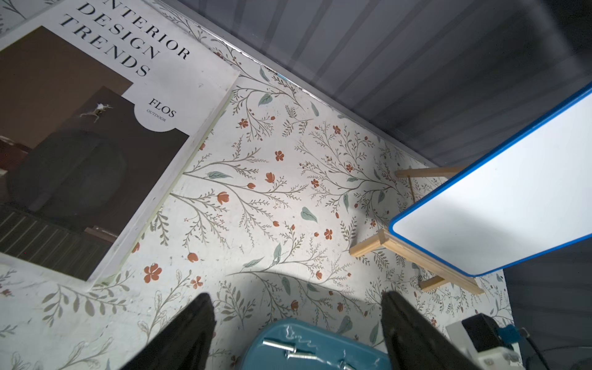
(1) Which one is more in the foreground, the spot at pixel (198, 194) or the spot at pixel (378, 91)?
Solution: spot at pixel (198, 194)
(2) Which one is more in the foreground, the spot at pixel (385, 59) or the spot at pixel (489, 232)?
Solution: spot at pixel (489, 232)
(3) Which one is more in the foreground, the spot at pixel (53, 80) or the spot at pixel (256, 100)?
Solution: spot at pixel (53, 80)
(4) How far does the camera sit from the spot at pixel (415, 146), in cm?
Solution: 53.7
